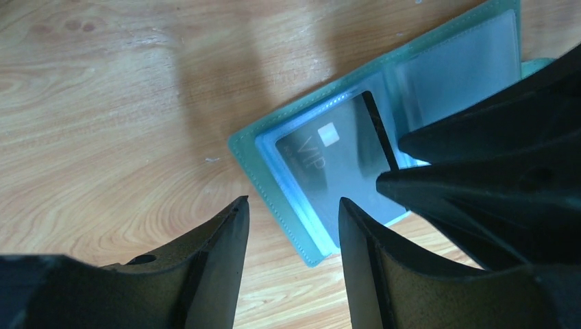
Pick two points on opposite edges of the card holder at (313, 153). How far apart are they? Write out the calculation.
Real span ≈ 16.0 cm
Opposite edges: (266, 203), (520, 67)
Apparent span = √((520 − 266)² + (203 − 67)²) = 288 px
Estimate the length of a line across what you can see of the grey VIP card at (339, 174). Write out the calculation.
Real span ≈ 5.1 cm
Opposite edges: (304, 193), (385, 151)
Apparent span = √((385 − 304)² + (193 − 151)²) = 91 px
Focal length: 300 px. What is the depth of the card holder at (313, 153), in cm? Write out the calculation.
Depth = focal length × real span ÷ apparent span = 300 × 16.0 ÷ 288 = 16.7 cm
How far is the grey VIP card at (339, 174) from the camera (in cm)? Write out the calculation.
Depth = focal length × real span ÷ apparent span = 300 × 5.1 ÷ 91 = 16.8 cm
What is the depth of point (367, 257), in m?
0.09
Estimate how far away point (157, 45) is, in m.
0.12
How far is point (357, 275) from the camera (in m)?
0.10
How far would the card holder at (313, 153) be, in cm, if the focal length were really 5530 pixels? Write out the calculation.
Depth = focal length × real span ÷ apparent span = 5530 × 16.0 ÷ 288 = 307.2 cm
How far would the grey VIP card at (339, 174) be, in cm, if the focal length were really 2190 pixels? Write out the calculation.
Depth = focal length × real span ÷ apparent span = 2190 × 5.1 ÷ 91 = 122.7 cm
